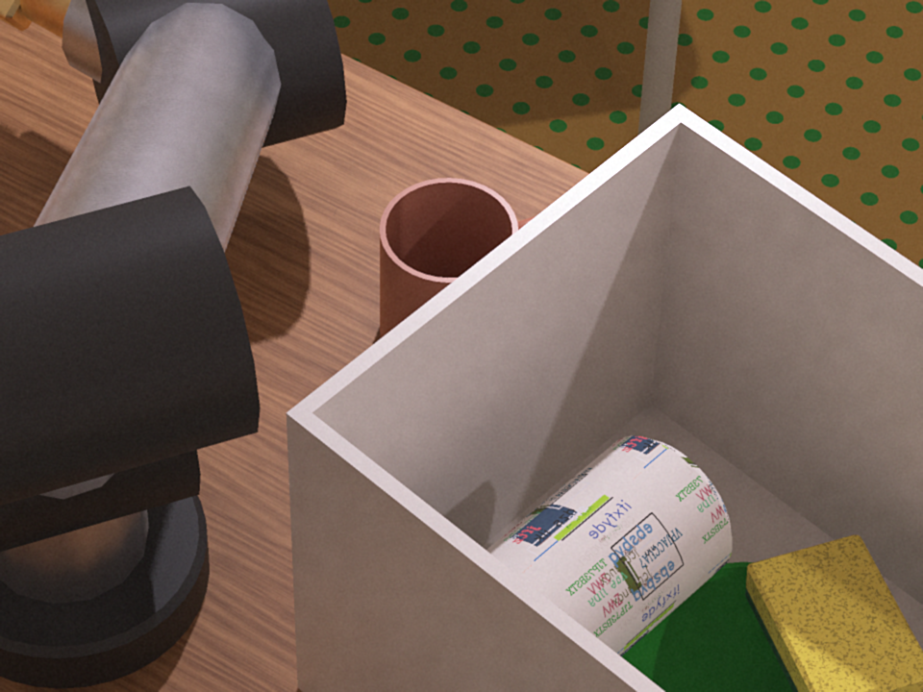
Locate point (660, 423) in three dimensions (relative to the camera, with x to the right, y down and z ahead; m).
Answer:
(0.104, 0.041, 1.614)

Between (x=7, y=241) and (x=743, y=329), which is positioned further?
(x=743, y=329)

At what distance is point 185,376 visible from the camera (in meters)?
1.21

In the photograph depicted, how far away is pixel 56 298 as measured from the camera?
119.9cm

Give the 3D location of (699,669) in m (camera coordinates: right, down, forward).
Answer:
(0.116, 0.158, 1.506)

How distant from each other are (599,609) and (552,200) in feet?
1.23

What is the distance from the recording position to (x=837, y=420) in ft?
4.93

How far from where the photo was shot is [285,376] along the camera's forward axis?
1633 millimetres

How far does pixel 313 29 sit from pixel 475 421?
254 mm

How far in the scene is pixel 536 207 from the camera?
171.2 cm

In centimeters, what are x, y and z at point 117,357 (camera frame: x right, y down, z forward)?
(-13.4, 0.4, 120.1)

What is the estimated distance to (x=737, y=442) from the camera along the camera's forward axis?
1582 millimetres

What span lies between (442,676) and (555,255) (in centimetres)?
20.4

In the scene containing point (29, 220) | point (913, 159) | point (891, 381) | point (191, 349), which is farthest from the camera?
point (913, 159)

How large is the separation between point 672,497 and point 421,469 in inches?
4.75

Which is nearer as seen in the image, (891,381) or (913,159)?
(891,381)

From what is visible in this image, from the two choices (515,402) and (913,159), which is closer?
(515,402)

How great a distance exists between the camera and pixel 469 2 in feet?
9.89

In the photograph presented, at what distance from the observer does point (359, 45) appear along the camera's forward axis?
9.759 ft

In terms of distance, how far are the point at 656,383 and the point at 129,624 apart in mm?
309

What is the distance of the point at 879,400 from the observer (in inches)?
57.81

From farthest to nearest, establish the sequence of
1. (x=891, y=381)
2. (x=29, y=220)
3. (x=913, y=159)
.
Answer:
(x=913, y=159)
(x=29, y=220)
(x=891, y=381)

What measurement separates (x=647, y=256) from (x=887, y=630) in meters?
0.22
